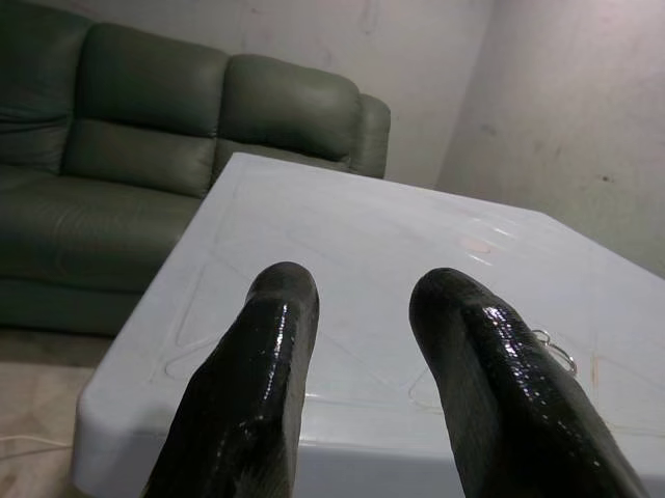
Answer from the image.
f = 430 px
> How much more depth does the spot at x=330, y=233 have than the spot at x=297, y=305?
44.9 cm
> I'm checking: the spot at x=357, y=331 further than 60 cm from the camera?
No
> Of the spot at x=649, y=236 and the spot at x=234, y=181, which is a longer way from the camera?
The spot at x=649, y=236
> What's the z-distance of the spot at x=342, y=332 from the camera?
30.9 cm
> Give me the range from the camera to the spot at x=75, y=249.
106.1 cm
